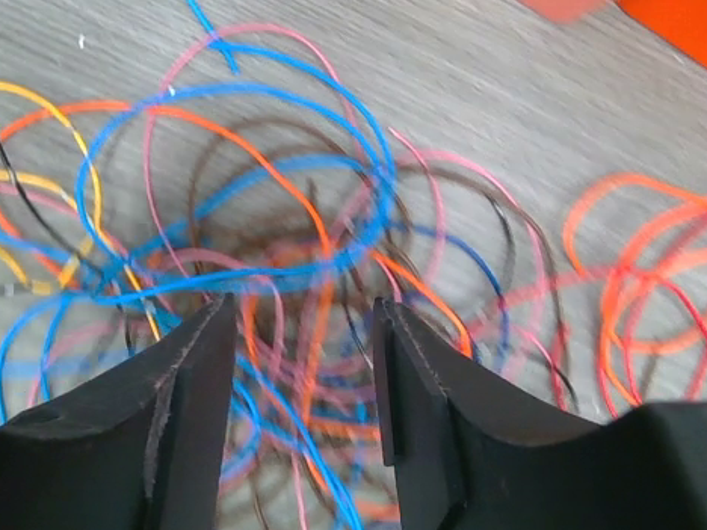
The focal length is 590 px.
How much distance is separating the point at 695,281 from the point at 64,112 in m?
0.253

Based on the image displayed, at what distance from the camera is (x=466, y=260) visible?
0.228 m

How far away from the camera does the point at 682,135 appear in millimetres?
245

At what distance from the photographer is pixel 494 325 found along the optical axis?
230 mm

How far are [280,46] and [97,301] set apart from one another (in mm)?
111

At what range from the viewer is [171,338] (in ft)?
0.365

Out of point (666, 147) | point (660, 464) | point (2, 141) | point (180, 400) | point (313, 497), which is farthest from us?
point (666, 147)

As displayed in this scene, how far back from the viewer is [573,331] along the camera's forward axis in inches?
9.43

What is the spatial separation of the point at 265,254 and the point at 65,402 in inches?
5.24

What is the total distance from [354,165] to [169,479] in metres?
0.150

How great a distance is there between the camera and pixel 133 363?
0.098 m

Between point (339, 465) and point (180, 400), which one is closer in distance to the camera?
point (180, 400)

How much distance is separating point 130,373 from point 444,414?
0.161ft

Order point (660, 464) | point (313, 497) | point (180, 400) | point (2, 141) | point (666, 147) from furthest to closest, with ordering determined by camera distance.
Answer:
point (666, 147)
point (313, 497)
point (2, 141)
point (180, 400)
point (660, 464)

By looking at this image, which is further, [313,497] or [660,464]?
[313,497]

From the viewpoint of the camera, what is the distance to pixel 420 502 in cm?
10.1

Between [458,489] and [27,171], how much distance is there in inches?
7.22

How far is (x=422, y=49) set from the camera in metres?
0.221

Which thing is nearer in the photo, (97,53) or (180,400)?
(180,400)

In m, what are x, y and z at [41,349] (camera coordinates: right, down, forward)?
(-0.108, 0.029, 0.199)

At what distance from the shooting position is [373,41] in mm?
217

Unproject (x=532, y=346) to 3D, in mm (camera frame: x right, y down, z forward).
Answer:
(69, 32, 235)

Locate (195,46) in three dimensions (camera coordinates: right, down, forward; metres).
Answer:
(-0.056, -0.078, 0.204)
